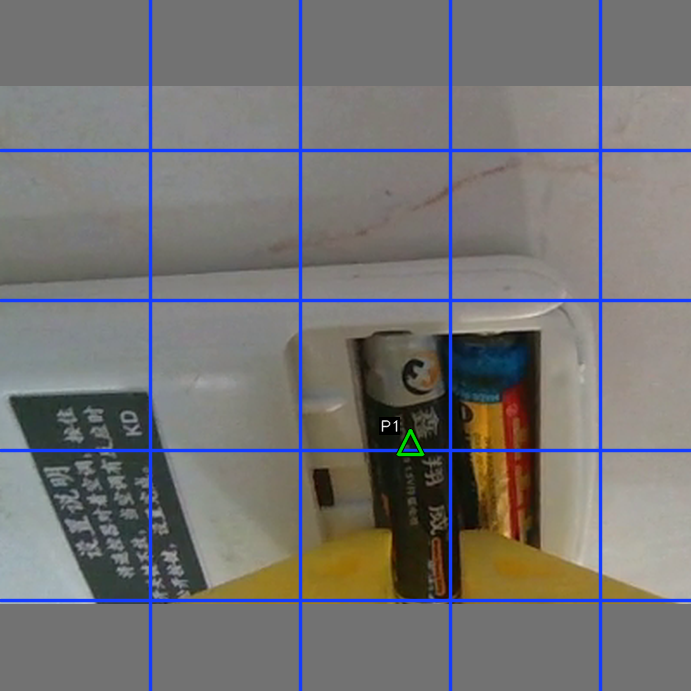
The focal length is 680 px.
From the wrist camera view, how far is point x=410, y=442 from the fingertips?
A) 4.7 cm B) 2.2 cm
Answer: B)
